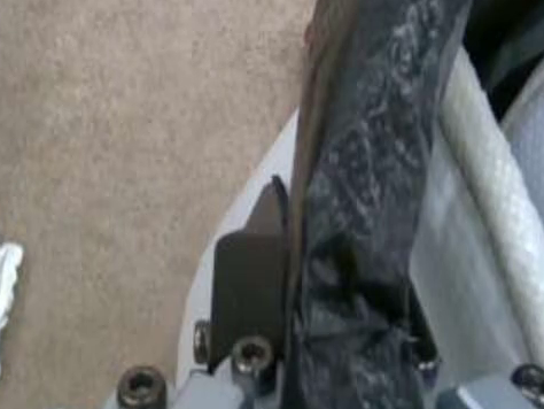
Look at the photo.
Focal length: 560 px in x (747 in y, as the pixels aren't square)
is the surface at (71, 176) closer than 1000 mm to the camera
(yes/no) Yes
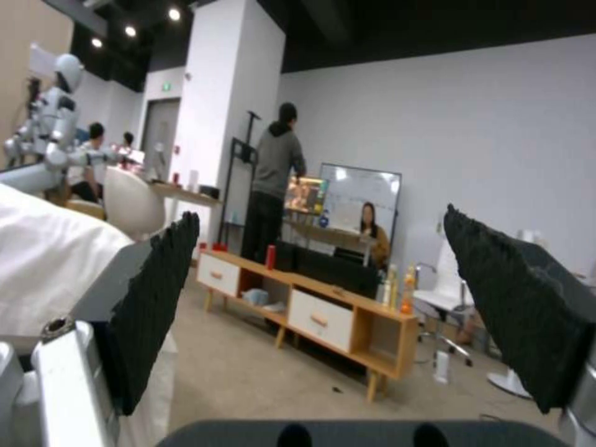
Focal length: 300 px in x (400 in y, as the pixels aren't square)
is the surface at (451, 145) closer than 2000 mm to the camera
(yes/no) No
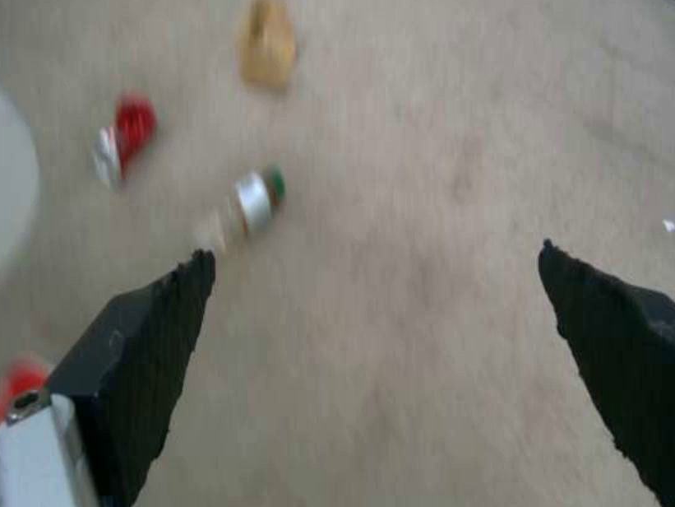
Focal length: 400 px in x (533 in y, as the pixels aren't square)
is the surface at (272, 346) closer than 800 mm to the camera
(yes/no) Yes
